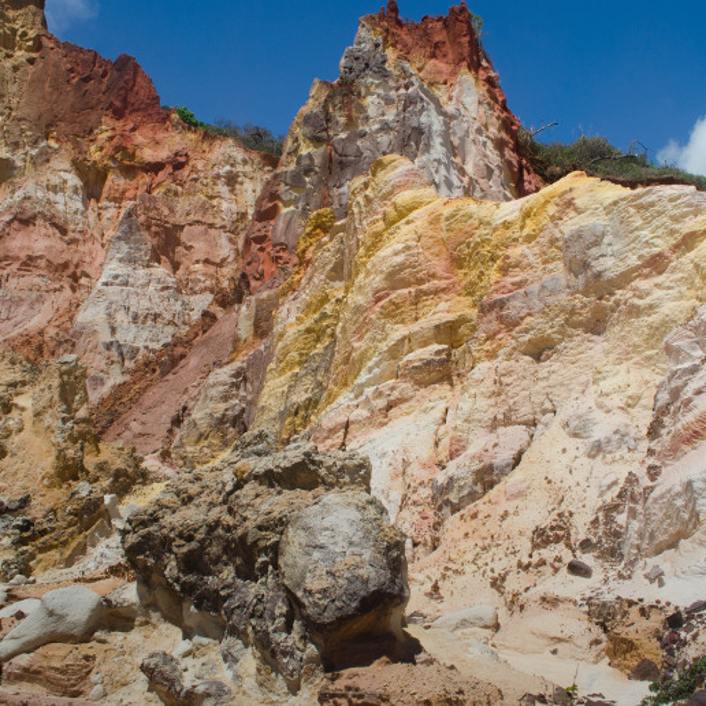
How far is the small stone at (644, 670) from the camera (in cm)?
802.3
